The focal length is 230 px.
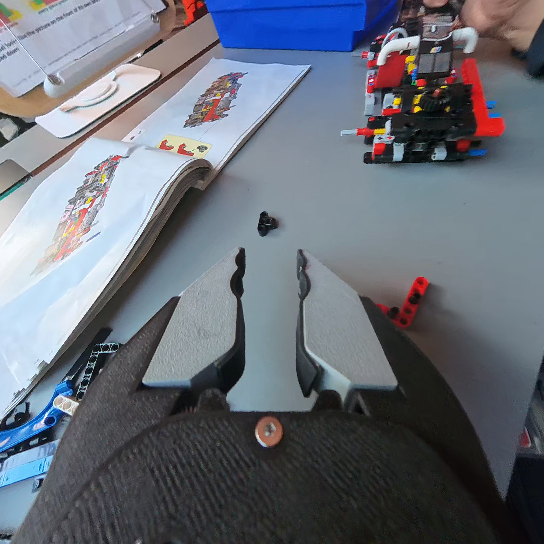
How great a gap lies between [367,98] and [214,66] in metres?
0.300

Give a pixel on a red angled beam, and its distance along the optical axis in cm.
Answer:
[412,300], 15.2 cm

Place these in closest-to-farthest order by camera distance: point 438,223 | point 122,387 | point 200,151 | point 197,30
point 122,387 → point 438,223 → point 200,151 → point 197,30

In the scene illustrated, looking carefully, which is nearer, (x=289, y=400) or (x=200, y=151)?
(x=289, y=400)

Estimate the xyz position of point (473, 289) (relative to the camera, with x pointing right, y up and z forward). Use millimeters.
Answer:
(137, -12, 155)

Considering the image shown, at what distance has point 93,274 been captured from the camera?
0.638 feet

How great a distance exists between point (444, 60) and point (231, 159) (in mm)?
210

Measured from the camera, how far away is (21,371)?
0.172 metres

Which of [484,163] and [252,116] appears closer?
[484,163]

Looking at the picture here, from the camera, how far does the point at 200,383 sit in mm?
64

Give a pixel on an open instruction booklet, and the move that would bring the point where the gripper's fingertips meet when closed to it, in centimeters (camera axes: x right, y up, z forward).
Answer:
(165, 165), offset (-10.9, 9.4, 8.1)

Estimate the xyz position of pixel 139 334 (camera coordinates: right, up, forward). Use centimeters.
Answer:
(-4.5, -2.1, 7.7)

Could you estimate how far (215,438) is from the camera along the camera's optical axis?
0.159ft

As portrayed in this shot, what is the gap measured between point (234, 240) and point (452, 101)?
20.5cm

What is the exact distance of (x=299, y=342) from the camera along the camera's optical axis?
76 mm

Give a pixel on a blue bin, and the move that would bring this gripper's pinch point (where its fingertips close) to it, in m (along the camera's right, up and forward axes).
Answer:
(294, 26), offset (0.035, 0.366, 0.202)

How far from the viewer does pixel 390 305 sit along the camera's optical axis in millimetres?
160

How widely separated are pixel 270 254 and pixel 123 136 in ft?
1.099

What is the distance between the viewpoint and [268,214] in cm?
22.2

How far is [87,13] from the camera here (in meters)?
0.318
